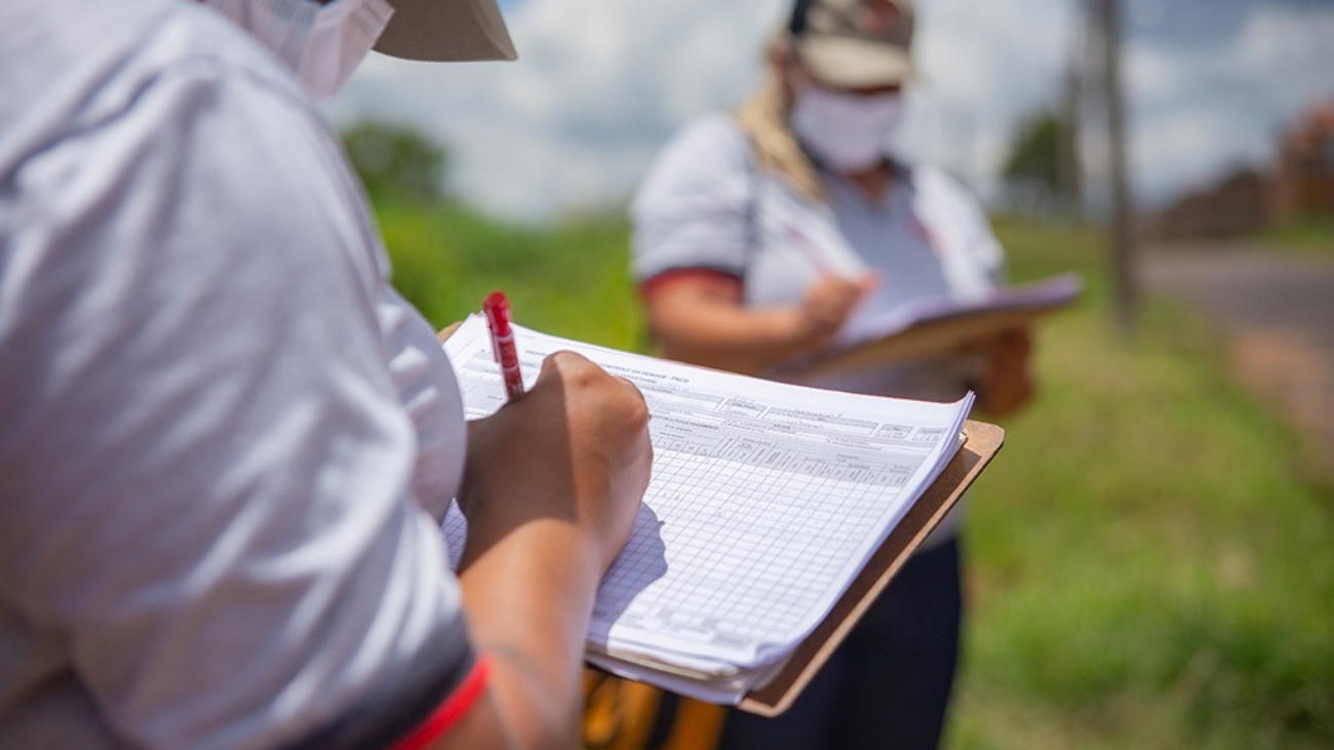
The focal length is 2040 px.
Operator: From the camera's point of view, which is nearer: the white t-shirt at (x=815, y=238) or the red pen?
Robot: the red pen
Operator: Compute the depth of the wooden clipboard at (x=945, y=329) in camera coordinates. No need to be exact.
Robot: 1.9 m
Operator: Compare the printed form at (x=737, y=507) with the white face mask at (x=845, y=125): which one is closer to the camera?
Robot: the printed form
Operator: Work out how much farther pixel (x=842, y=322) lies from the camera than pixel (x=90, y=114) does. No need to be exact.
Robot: 0.9 m
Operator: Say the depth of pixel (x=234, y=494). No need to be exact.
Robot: 1.0 m
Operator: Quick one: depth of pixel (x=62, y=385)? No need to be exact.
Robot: 1.0 m
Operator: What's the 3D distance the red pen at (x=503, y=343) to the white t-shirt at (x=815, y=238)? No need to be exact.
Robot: 0.8 m
